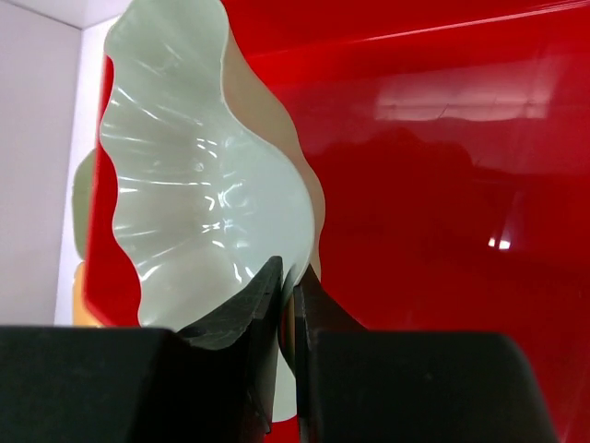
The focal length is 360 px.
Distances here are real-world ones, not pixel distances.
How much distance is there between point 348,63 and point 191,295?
0.610ft

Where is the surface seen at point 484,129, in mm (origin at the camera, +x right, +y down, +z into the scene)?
(98, -48, 194)

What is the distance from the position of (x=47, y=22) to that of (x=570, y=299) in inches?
31.49

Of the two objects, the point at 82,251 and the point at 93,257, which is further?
the point at 82,251

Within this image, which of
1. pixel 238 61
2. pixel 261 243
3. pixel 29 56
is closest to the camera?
pixel 238 61

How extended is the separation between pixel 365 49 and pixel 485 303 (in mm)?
176

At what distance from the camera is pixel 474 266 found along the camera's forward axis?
7.66 inches

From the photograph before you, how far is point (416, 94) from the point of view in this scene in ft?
0.721

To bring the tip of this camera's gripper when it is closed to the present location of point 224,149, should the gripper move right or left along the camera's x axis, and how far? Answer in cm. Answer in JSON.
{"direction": "left", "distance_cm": 4.0}

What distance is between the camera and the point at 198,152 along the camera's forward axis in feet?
0.707

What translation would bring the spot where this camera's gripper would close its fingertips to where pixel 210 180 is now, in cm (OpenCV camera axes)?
(-5.0, -4.2, 6.8)

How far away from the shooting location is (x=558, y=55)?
17.2 centimetres

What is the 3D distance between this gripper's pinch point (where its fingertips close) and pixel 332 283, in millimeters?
114

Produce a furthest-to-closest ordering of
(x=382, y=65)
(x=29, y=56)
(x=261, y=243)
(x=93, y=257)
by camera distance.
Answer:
(x=29, y=56), (x=93, y=257), (x=382, y=65), (x=261, y=243)

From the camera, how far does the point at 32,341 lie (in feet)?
0.108

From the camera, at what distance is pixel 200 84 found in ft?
0.636

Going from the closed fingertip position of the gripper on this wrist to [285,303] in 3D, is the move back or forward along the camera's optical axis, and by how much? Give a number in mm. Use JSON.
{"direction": "back", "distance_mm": 31}

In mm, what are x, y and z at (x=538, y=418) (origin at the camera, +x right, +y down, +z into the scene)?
(19, 16, 29)

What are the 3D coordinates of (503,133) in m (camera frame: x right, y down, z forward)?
(0.105, -0.045, 0.188)

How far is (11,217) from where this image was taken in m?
0.630

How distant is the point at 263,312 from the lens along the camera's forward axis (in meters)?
0.087

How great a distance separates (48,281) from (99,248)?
42.7 centimetres

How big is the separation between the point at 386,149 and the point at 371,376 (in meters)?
0.215

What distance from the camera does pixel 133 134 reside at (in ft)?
0.696

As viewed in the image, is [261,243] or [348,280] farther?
[348,280]

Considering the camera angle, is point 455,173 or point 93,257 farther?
point 93,257

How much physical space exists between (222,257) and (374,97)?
0.465 feet
